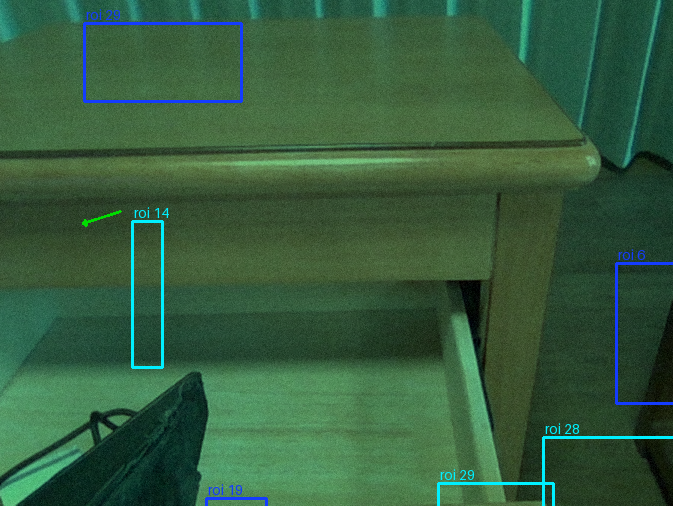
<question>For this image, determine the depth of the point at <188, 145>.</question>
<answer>33.6 cm</answer>
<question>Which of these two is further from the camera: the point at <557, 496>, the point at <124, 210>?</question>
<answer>the point at <557, 496></answer>
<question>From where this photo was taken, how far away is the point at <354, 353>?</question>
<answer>48.0 cm</answer>
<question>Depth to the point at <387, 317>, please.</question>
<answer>51.6 cm</answer>
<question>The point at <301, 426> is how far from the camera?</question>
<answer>42.1 cm</answer>
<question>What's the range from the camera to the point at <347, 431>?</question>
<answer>41.3 cm</answer>
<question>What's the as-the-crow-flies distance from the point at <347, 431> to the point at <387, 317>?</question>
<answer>12.8 cm</answer>
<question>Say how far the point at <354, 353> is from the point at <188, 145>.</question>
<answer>22.2 cm</answer>
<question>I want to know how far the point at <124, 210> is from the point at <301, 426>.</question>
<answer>18.8 cm</answer>
